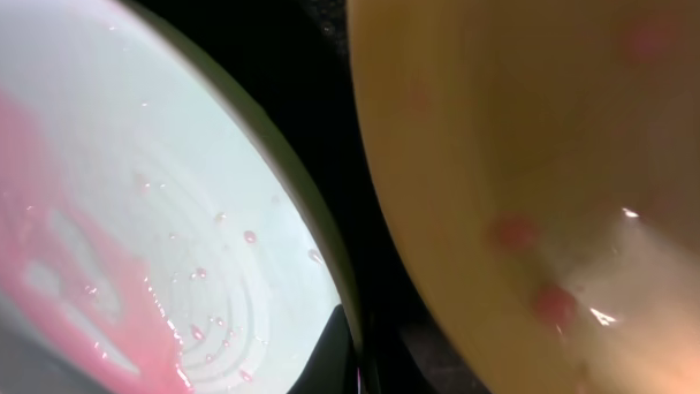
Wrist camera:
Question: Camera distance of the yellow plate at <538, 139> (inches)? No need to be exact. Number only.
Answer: 3

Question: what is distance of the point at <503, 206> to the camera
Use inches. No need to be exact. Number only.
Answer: 3

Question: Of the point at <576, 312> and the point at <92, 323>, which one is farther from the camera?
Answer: point at <92, 323>

